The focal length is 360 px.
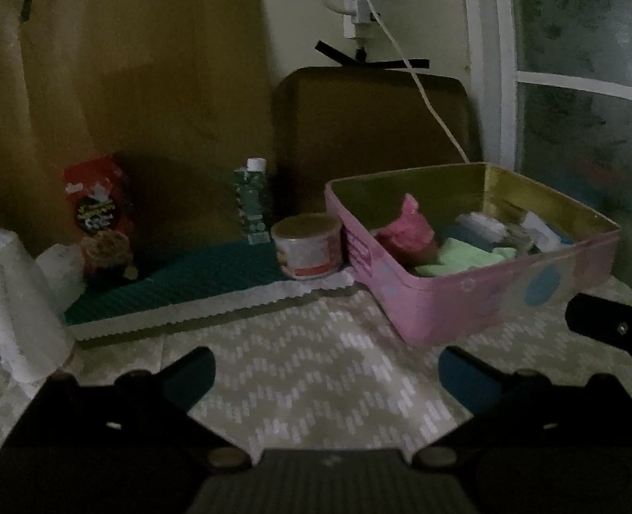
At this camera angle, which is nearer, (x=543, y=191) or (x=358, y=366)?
(x=358, y=366)

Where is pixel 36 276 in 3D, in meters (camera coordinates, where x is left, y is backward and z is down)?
(0.253, -0.248, 0.016)

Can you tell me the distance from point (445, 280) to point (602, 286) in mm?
230

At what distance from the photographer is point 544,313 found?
285 millimetres

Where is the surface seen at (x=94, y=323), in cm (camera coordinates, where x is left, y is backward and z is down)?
(26.1, -35.4, 7.6)

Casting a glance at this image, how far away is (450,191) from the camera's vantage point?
0.538 metres

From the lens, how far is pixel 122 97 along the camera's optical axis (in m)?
0.437

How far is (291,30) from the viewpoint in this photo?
473mm

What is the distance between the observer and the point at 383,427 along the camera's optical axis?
21.5 cm

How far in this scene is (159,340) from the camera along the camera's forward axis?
32.0cm

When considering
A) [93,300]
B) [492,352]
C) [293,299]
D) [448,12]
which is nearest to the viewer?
[492,352]

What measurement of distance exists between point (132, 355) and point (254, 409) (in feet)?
0.482

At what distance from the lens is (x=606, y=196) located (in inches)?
16.04

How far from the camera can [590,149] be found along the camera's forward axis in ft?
1.365

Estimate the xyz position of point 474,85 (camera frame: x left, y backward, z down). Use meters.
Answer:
(-0.298, -0.575, -0.330)

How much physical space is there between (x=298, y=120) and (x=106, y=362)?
1.390 feet

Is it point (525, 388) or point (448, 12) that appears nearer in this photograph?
point (525, 388)

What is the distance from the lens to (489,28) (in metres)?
0.500

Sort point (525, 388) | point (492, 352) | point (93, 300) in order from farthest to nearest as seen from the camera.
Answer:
point (93, 300) → point (492, 352) → point (525, 388)

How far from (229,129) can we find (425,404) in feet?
1.501

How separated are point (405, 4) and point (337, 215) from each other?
41.8 centimetres

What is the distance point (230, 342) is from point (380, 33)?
52.4 cm

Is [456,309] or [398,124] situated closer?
[456,309]
